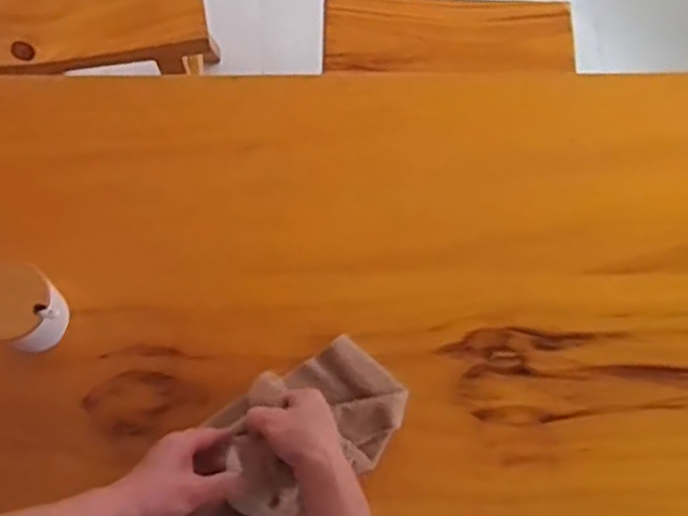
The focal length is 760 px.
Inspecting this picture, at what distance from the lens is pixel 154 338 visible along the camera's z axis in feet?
2.654

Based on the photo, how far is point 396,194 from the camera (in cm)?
87.9

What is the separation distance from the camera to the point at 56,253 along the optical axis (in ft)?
2.657

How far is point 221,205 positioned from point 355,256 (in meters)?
0.162

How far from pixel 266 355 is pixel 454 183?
29.2 cm

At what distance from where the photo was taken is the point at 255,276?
832 millimetres

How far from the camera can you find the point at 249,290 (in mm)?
827

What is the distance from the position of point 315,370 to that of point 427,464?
0.154 metres

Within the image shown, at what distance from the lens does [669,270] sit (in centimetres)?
88.4

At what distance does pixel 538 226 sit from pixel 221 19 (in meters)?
1.206

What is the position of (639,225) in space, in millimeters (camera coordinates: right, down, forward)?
(335, -35, 895)

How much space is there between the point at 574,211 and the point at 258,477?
18.62 inches

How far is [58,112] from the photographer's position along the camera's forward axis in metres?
0.859

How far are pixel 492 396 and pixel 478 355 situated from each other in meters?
0.046

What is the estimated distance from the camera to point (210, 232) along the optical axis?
0.841 m

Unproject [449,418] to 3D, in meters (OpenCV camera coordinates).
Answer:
(0.110, 0.172, 0.807)

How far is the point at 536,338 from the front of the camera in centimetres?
84.1

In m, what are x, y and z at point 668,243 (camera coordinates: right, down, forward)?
(0.366, -0.013, 0.892)
